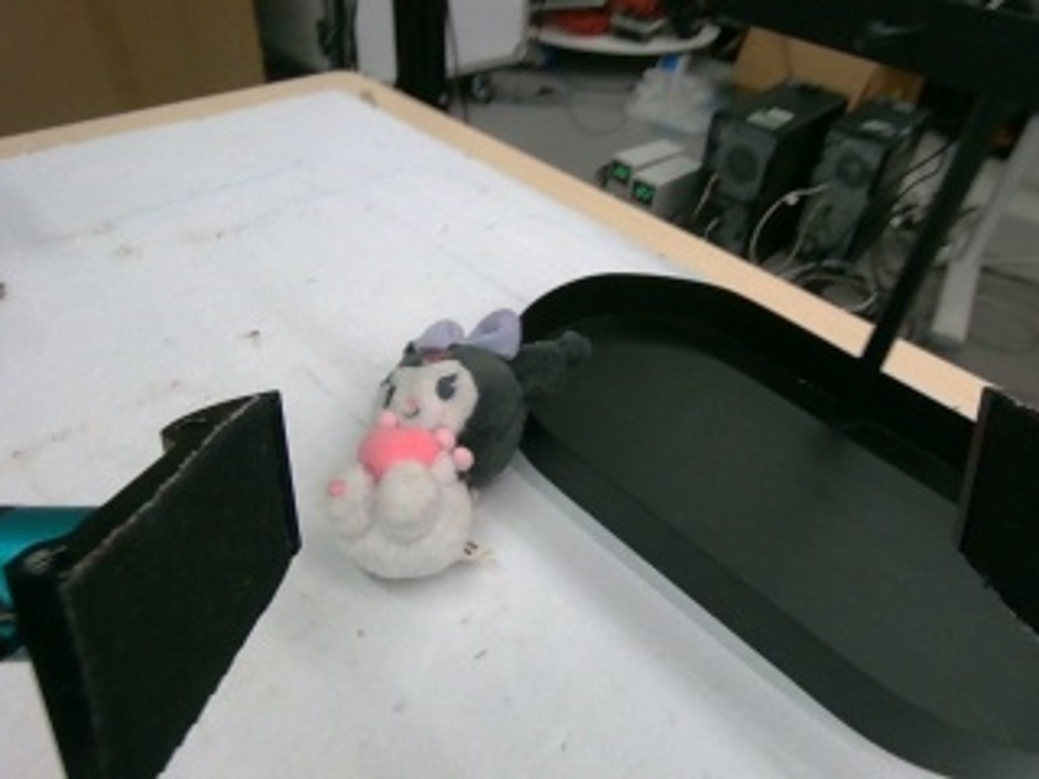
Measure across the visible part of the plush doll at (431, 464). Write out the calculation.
Real size ≈ 12.1 cm
Edges: (372, 573), (513, 317)
Size in pixels = √((513 - 372)² + (573 - 317)²) = 292 px
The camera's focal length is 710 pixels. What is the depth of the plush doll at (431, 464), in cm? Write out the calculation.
Distance from the camera = focal length · real size / size in pixels = 710 · 12.1 / 292 = 29.4 cm
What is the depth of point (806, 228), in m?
1.715
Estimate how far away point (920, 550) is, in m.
0.304
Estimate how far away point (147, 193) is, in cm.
48.8
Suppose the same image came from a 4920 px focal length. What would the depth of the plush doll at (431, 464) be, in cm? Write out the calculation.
Distance from the camera = focal length · real size / size in pixels = 4920 · 12.1 / 292 = 203.9 cm
